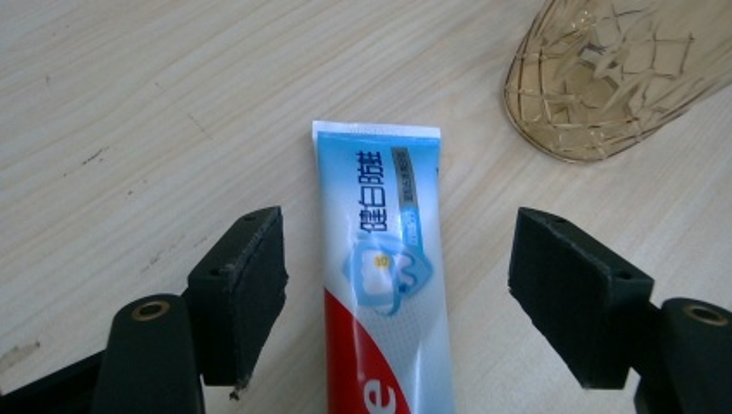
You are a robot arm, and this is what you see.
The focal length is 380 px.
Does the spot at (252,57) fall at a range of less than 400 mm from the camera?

yes

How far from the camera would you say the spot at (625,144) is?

From where the picture was taken, the spot at (625,144) is about 167 mm away.

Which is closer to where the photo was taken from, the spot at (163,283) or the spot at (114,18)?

Between the spot at (163,283) and the spot at (114,18), the one that comes first in depth is the spot at (163,283).

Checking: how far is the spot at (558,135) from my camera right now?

Seen from the camera, the spot at (558,135) lies at a depth of 170 mm.

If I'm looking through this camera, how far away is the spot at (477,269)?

The distance from the camera to the spot at (477,269) comes out to 159 mm.

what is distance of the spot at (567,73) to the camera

The estimated depth of the spot at (567,73) from the camera is 147 mm.

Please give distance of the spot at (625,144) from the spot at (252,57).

The direct distance between the spot at (625,144) and the spot at (252,57) works out to 183 mm.

